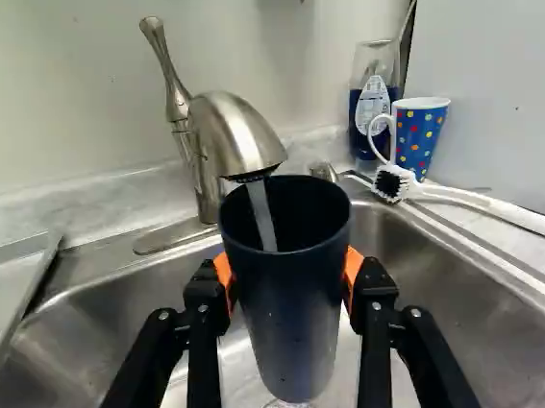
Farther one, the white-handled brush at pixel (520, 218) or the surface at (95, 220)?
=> surface at (95, 220)
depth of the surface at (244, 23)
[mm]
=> 374
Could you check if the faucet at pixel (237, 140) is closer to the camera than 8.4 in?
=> Yes
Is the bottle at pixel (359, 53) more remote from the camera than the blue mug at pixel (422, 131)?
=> Yes
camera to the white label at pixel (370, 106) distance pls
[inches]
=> 16.8
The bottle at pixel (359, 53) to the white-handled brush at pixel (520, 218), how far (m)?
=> 0.378
